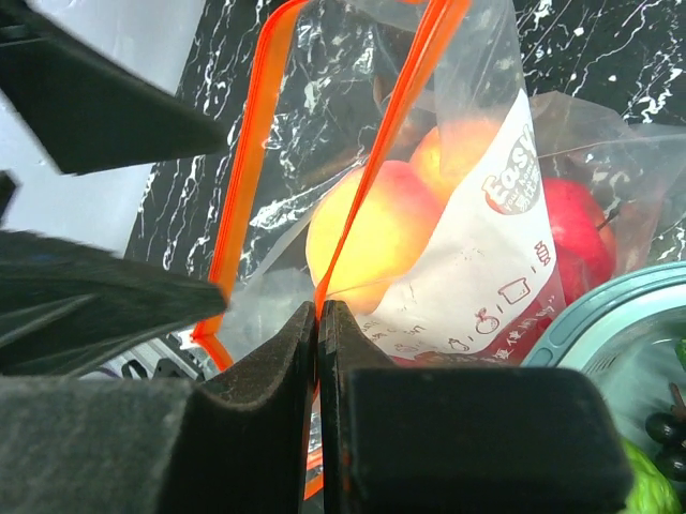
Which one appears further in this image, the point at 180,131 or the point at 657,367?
the point at 657,367

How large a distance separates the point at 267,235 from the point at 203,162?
0.162 meters

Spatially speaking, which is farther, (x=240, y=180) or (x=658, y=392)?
(x=658, y=392)

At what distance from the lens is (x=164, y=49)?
60.4 cm

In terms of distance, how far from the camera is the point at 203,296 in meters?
0.124

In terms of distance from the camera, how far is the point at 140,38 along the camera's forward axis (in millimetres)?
575

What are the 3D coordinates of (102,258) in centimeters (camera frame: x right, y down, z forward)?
(-6.2, -0.1, 10.8)

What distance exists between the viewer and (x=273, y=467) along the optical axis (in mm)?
68

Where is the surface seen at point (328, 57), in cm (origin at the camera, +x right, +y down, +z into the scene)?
(-1.7, -22.4, 46.0)

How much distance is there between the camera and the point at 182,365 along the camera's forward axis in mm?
540

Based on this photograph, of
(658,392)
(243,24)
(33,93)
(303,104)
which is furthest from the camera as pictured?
(243,24)

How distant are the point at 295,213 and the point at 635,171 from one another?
31.1 centimetres

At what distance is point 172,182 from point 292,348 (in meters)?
0.565

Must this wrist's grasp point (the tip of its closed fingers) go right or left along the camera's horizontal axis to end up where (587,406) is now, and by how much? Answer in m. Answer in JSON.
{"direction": "right", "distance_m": 0.027}

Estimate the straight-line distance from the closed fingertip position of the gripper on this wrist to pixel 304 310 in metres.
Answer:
0.020

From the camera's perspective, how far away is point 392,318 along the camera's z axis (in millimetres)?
163

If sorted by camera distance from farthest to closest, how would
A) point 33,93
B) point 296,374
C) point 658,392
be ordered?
point 658,392, point 33,93, point 296,374

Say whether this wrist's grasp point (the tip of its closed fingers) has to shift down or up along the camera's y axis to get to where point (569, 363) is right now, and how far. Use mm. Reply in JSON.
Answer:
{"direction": "down", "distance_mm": 20}

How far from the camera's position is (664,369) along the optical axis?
0.904 ft

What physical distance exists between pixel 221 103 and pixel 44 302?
1.648 ft

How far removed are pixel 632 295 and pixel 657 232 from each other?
18.2 cm

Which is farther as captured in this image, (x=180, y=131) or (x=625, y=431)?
(x=180, y=131)

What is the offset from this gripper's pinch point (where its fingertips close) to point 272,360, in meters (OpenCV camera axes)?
(-0.007, 0.004, -0.061)

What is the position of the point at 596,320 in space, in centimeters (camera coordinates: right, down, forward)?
(9.1, 2.1, 15.0)

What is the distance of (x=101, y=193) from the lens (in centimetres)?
62.0

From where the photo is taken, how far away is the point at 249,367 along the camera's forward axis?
0.084 metres

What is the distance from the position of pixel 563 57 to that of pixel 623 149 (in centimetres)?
9.0
